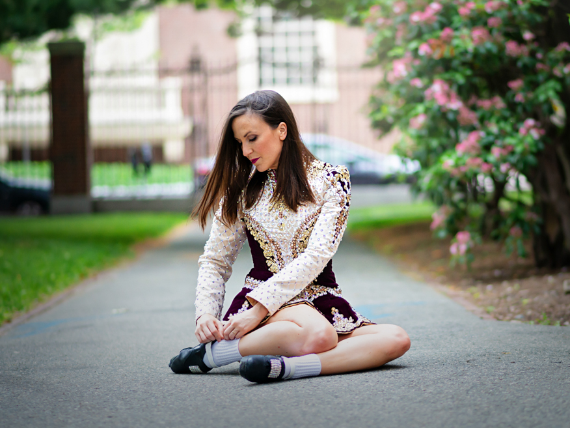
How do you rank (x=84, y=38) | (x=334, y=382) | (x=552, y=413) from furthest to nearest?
(x=84, y=38), (x=334, y=382), (x=552, y=413)

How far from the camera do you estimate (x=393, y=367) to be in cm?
430

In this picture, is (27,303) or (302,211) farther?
(27,303)

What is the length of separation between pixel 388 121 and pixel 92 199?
10.4 meters

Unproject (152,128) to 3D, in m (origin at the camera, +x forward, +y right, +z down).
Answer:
(28.83, -4.71, -3.05)

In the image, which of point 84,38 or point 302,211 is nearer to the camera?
point 302,211

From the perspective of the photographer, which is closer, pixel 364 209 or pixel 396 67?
pixel 396 67

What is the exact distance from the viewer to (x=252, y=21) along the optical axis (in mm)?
33378

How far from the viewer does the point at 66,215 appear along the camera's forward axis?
1947 cm

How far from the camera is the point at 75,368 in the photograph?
181 inches

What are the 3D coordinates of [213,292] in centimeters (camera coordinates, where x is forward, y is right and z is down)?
(414, -37, 40)

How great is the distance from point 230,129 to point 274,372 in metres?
1.28

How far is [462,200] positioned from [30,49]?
994 inches

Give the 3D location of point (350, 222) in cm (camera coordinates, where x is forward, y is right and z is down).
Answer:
(1722, 140, 18)

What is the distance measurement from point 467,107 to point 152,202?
14021 millimetres

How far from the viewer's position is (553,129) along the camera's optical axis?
8.18 meters

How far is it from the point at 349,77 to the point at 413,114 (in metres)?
25.9

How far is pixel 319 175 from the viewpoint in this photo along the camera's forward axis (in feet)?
13.8

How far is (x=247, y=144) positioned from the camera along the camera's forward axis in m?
4.13

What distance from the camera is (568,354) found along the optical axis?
14.9ft

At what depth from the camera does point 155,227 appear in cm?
1573

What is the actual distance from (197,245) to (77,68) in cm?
867

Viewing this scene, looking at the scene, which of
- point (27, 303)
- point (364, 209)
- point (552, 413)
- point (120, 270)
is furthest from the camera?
point (364, 209)
